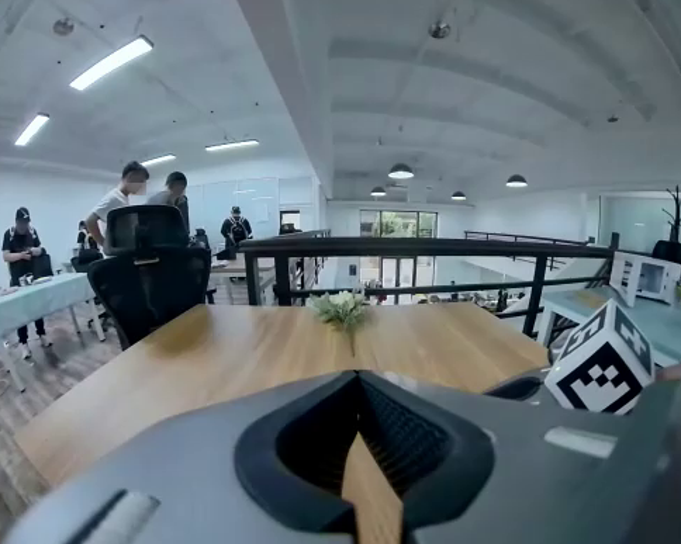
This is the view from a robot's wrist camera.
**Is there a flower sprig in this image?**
Yes.

